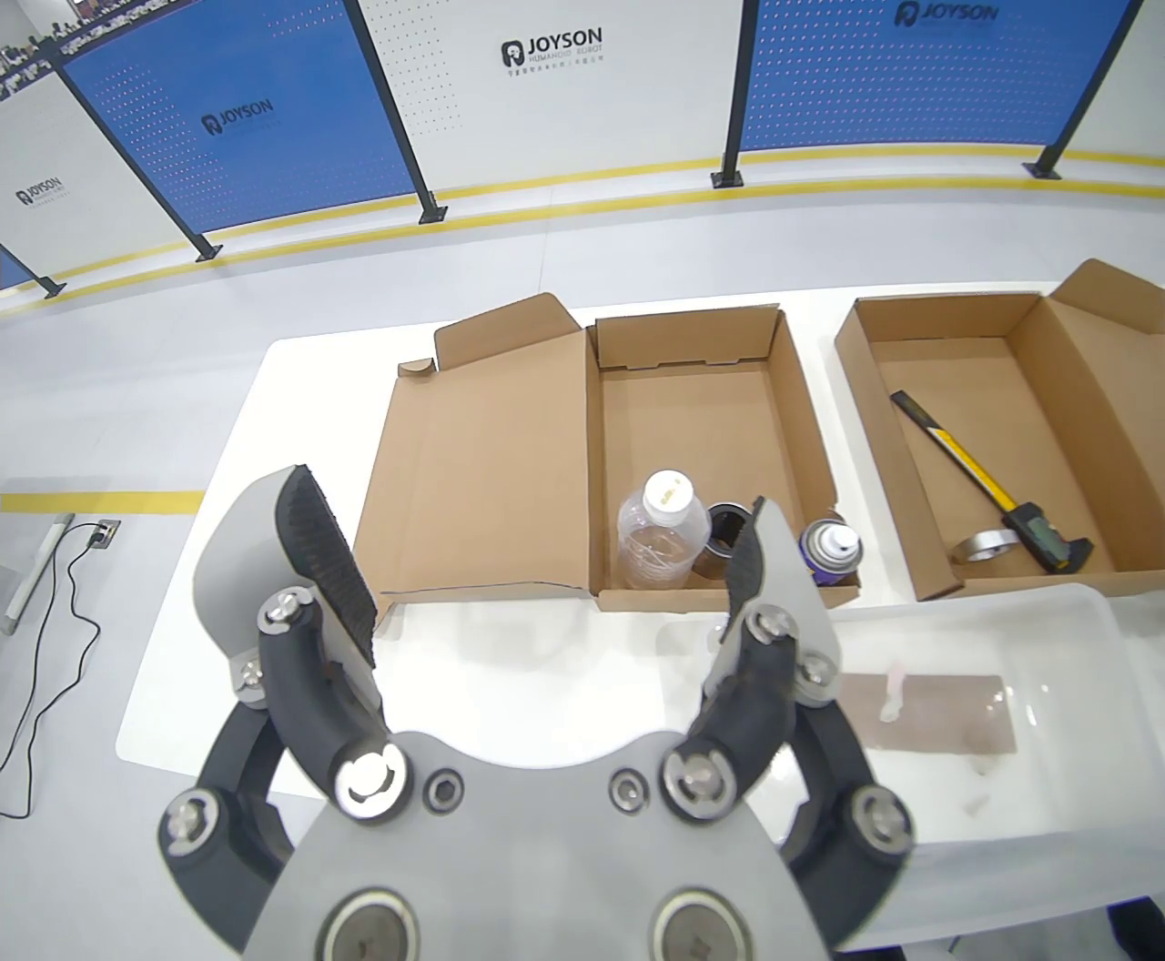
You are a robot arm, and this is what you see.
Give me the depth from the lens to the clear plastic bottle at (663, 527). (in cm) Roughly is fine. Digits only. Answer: 29
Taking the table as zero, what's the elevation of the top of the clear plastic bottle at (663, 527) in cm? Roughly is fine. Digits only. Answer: 18
